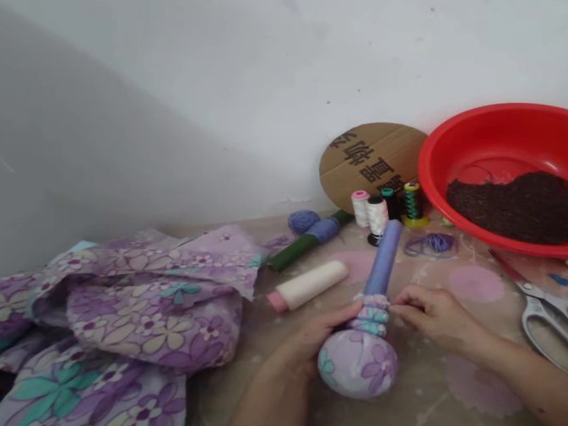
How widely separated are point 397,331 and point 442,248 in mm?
190

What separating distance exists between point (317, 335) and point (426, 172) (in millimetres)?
346

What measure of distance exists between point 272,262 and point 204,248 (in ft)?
0.384

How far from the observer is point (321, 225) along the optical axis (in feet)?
1.880

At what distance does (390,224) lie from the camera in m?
0.414

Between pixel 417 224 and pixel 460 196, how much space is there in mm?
120

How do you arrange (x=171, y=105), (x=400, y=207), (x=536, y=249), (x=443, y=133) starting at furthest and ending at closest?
(x=171, y=105) → (x=400, y=207) → (x=443, y=133) → (x=536, y=249)

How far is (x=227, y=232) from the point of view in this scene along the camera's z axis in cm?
57.5

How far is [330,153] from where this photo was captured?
56.3 centimetres

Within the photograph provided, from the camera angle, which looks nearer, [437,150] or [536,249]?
[536,249]

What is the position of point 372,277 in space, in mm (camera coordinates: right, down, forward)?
(117, 116, 356)

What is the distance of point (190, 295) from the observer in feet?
1.303

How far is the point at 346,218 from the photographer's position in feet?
2.019

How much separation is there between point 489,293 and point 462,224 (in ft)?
0.450

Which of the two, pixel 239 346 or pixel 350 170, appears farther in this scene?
pixel 350 170

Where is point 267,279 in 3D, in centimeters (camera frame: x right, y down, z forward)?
(-2.1, 15.0, 51.1)

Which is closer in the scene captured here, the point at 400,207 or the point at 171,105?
the point at 400,207

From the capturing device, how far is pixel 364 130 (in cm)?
51.5

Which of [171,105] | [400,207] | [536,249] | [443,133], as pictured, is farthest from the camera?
[171,105]

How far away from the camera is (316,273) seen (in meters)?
0.440

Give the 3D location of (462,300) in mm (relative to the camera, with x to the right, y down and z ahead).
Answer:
(253, 174, 350)

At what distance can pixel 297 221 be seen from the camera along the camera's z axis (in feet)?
1.979

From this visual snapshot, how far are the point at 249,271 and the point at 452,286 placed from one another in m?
0.324
